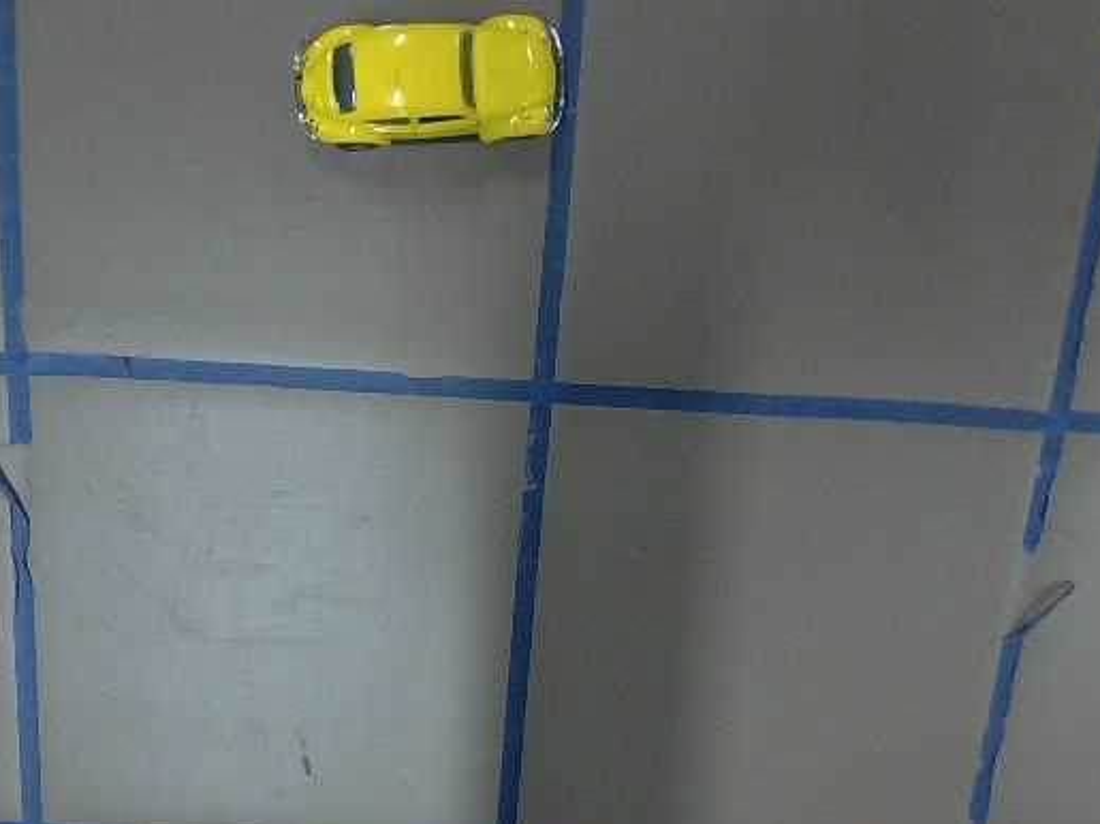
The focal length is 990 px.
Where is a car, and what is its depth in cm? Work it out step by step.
Location: (379, 86)
Endpoints: (296, 90), (563, 75)
Size in pixels = sqrt((563 - 296)**2 + (90 - 75)**2) = 267 px
Real size ~ 11.2 cm
Depth = focal length * real size / size in pixels = 990 * 11.2 / 267 = 41.5 cm
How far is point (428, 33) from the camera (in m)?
0.401
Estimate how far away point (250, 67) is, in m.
0.427
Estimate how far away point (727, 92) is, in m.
0.429
